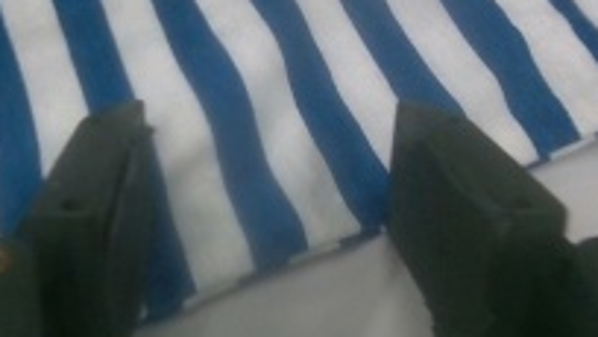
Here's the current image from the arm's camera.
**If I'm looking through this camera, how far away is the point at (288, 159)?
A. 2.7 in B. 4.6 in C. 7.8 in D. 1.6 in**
B

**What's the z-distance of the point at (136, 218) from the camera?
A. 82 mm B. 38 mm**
A

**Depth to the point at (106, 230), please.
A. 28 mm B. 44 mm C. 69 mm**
C

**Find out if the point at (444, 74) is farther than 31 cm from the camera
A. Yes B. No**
B

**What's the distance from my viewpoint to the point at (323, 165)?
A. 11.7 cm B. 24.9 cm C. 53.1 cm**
A

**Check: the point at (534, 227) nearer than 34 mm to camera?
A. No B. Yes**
A

